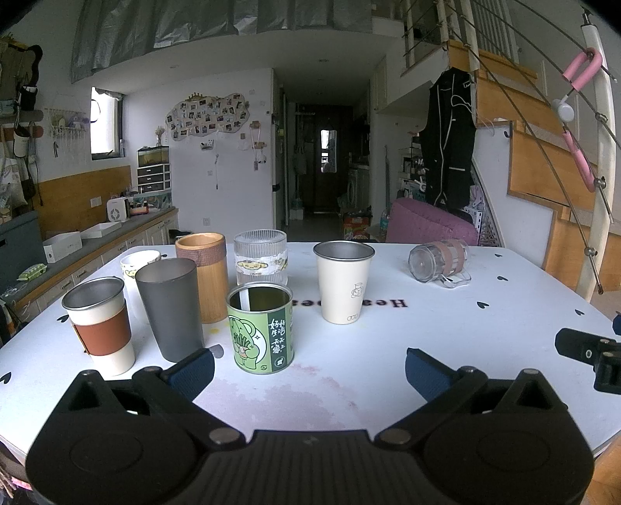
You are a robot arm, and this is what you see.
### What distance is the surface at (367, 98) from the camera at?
2.85m.

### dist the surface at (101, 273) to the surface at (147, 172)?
2.55m.

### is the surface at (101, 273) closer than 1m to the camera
Yes.

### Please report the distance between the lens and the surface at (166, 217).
2.58m.

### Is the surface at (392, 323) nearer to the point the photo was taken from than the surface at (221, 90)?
Yes.

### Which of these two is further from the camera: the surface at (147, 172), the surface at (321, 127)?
The surface at (321, 127).

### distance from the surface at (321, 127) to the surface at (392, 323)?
4.37m.

